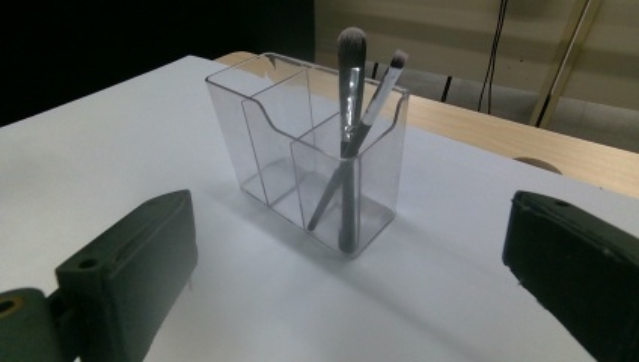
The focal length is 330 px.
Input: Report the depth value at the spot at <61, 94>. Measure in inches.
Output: Around 28.6 inches.
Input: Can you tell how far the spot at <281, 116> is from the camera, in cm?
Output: The spot at <281, 116> sits about 23.6 centimeters away.
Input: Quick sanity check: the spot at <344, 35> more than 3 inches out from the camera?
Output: Yep.
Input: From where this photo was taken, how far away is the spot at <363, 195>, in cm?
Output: Maybe 19.3 centimeters.
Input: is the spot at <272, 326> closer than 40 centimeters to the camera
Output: Yep.
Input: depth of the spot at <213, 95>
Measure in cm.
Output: It's about 22.6 centimeters away.
